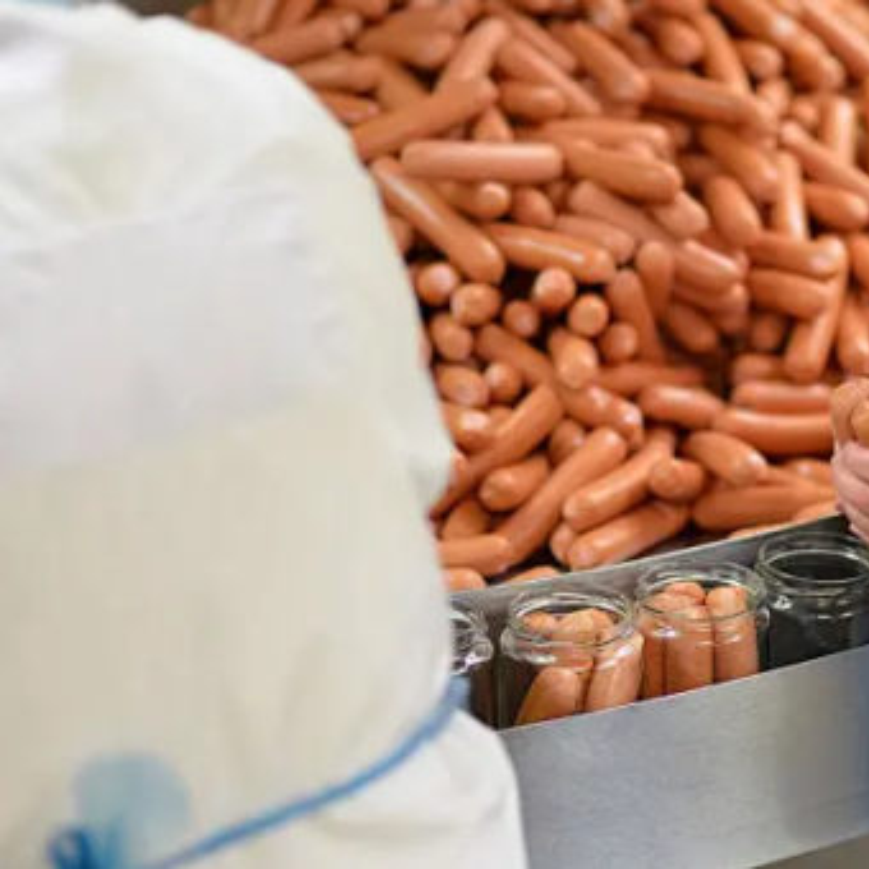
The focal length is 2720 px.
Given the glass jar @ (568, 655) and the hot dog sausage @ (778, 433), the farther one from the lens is the hot dog sausage.
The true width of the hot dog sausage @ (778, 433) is 0.03 metres.
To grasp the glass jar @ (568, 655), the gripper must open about 0.09 metres.
